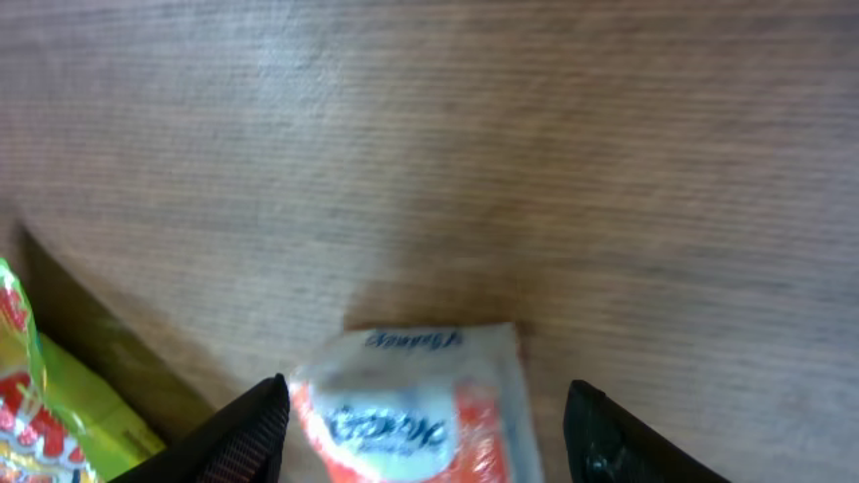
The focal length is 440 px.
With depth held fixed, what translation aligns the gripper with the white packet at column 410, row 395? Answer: Left: 0.3 cm; up: 0.1 cm.
